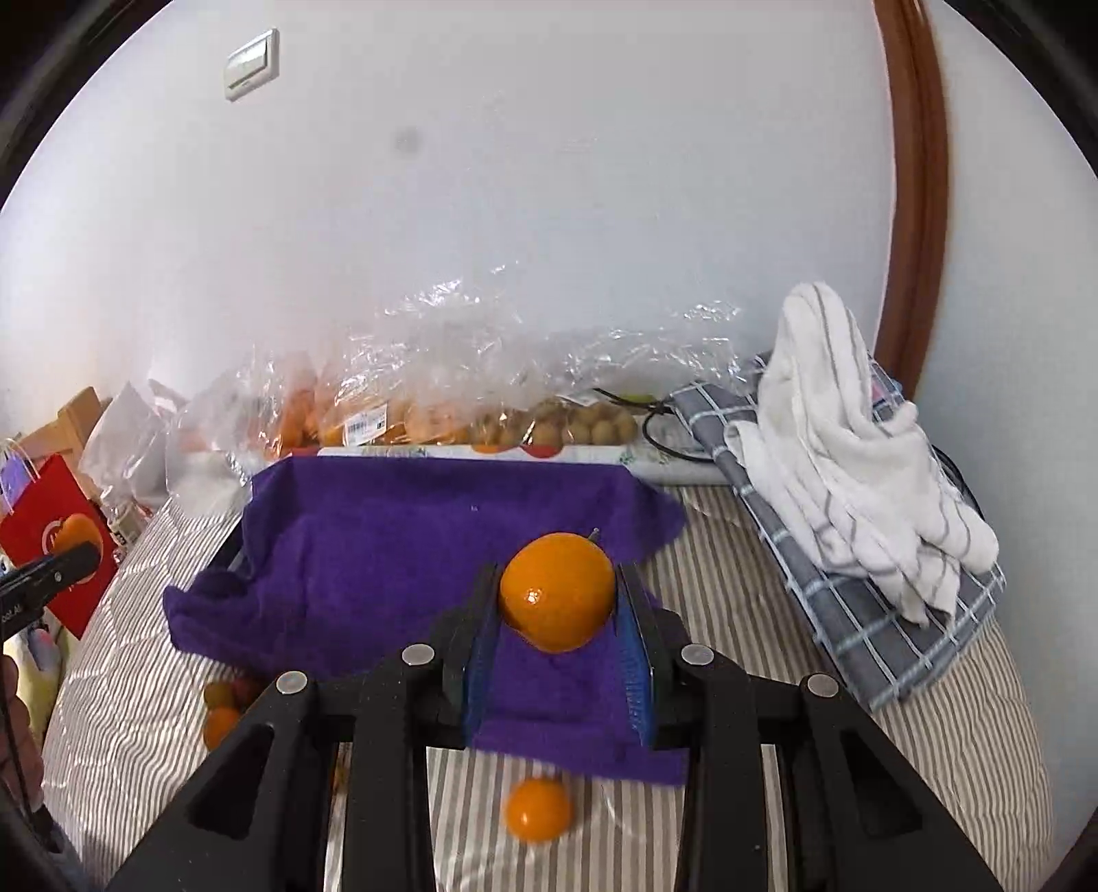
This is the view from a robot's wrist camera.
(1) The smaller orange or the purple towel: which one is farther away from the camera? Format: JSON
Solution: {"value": "purple towel"}
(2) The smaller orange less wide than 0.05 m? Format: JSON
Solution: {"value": true}
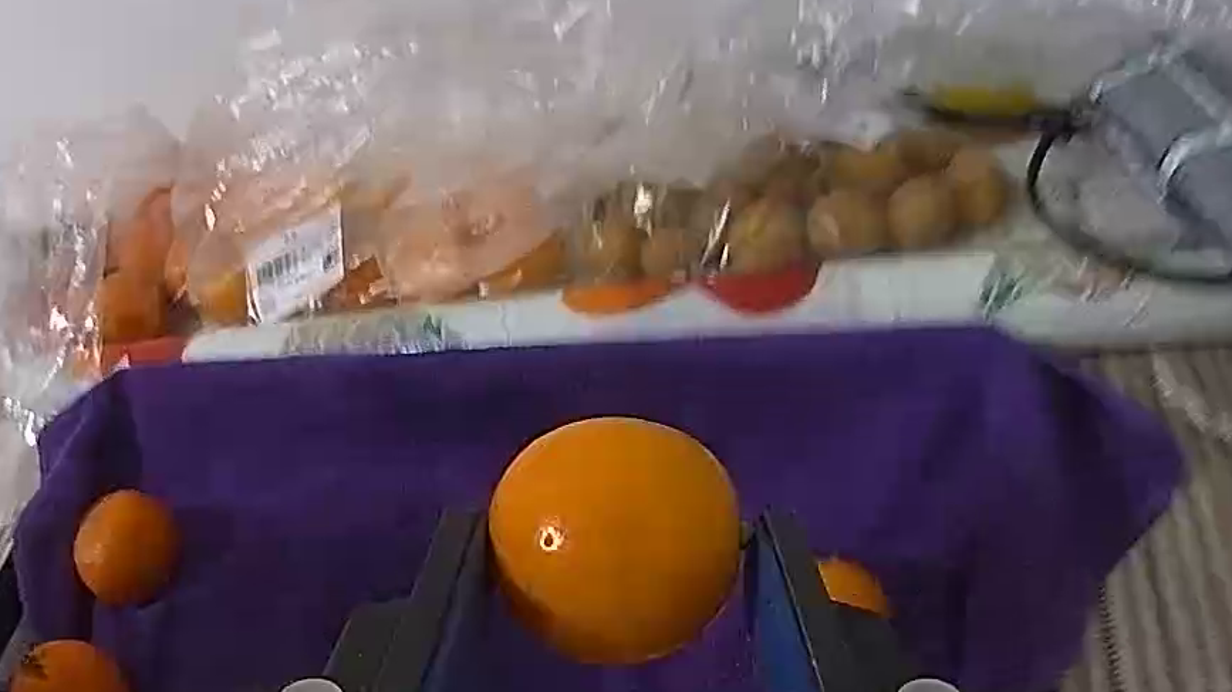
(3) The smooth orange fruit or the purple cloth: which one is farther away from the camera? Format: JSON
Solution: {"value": "purple cloth"}
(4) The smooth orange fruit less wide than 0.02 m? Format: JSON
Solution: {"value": false}
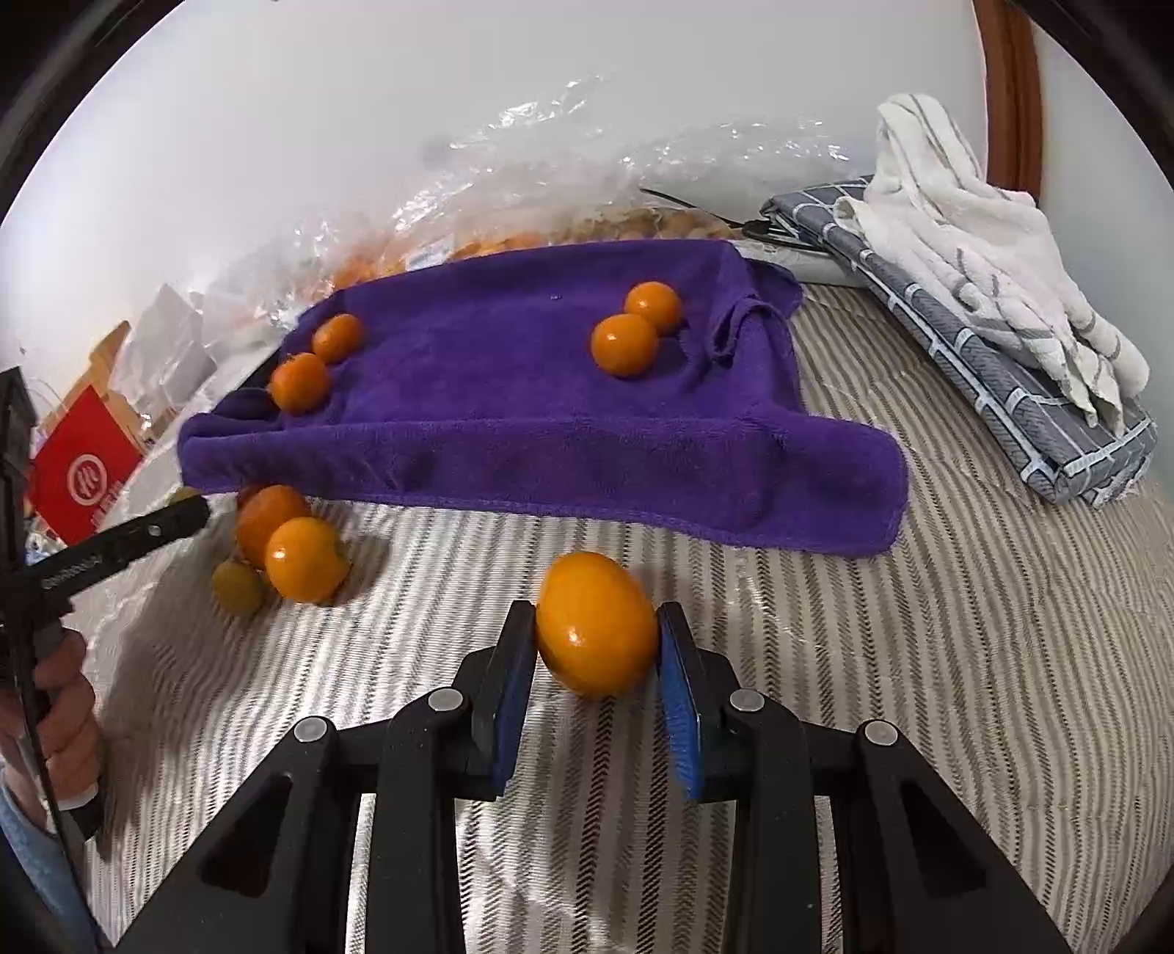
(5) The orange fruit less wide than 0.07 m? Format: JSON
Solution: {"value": true}
